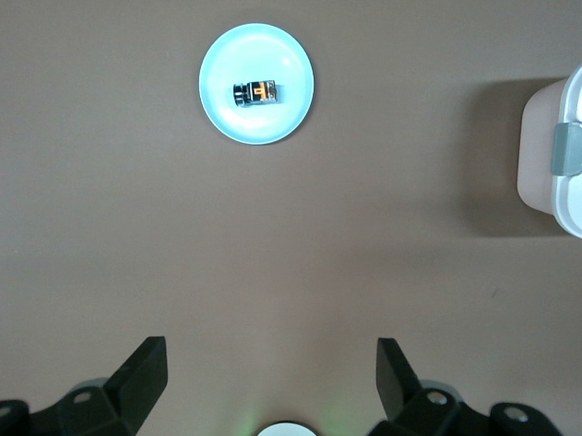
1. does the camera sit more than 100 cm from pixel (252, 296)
no
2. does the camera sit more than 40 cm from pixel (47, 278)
yes
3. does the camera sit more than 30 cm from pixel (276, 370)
yes
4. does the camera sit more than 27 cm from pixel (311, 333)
yes
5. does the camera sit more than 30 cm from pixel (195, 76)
yes
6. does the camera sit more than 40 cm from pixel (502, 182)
yes
